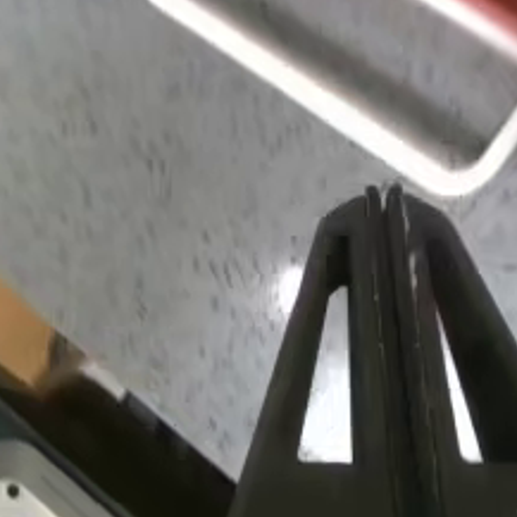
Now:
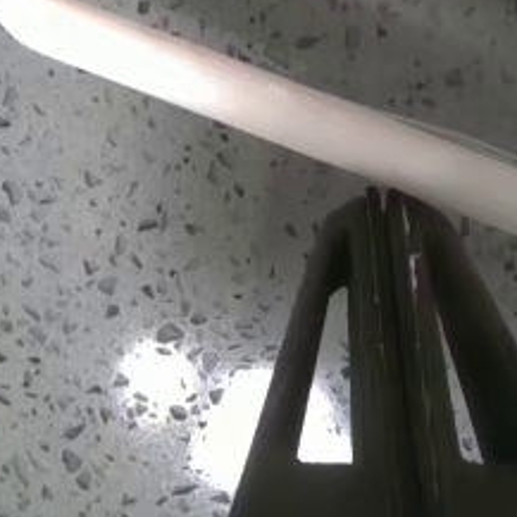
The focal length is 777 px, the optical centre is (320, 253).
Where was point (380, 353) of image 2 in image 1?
on the gripper
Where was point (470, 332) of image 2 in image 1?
on the gripper
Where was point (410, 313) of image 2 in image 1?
on the gripper
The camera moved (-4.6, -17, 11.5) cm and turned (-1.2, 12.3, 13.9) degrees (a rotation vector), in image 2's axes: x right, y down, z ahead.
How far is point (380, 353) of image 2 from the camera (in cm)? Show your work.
Match in image 1: it moves with the camera, so can't triangulate
Depth by eye ≈ 8.5 cm
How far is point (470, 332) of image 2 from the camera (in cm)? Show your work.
Match in image 1: it moves with the camera, so can't triangulate
Depth by eye ≈ 9.1 cm
